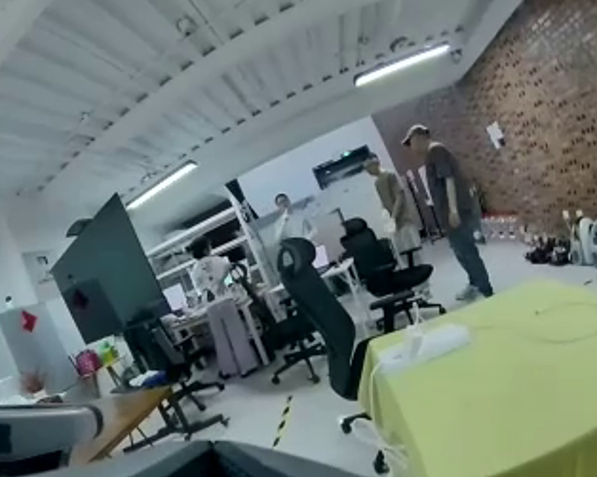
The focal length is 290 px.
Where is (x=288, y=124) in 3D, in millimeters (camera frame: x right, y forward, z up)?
(-102, 4098, 1609)

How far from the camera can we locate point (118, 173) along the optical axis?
3341 mm

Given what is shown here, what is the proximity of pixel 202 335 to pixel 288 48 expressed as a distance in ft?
11.24

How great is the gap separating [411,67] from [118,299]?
4.56 metres

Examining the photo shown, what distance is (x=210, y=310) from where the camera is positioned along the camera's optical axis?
2716 millimetres

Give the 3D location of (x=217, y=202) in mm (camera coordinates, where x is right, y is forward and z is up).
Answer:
(-1284, 4595, 618)

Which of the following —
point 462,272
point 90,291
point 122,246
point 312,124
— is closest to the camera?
point 122,246

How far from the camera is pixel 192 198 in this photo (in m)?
4.31

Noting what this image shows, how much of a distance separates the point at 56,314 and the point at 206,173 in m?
2.88

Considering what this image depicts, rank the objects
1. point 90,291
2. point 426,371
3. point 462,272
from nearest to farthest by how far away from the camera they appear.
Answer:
point 426,371 → point 90,291 → point 462,272

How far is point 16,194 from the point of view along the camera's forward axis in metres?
2.28

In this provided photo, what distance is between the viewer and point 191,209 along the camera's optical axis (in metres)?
4.45

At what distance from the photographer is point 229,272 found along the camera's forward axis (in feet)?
9.24

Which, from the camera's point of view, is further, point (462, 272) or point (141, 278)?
point (462, 272)

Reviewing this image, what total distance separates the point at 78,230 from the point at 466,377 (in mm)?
2073

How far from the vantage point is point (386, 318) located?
1574mm

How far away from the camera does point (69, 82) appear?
1.67m

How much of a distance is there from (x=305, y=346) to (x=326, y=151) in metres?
4.85

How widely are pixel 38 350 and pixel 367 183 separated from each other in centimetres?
503.1

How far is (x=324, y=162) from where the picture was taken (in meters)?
6.34

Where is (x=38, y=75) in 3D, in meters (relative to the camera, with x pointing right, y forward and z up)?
(-1.674, 1.413, 1.282)

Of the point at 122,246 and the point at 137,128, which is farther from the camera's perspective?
the point at 137,128

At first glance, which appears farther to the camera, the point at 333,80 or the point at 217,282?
the point at 333,80
